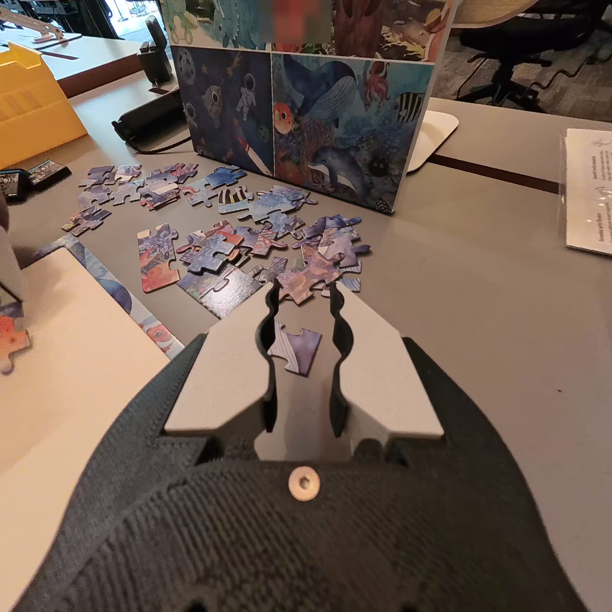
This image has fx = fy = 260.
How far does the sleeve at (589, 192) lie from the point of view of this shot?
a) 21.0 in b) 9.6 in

b) 9.6 in

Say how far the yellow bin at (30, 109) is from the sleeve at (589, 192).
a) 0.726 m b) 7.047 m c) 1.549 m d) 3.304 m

a) 0.726 m

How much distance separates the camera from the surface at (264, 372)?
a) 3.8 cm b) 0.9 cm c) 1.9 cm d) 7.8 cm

d) 7.8 cm

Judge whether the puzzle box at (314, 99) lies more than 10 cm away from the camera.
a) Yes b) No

a) Yes

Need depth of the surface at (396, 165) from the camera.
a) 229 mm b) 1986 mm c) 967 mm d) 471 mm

a) 229 mm

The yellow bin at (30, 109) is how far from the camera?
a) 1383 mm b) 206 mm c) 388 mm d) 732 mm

c) 388 mm

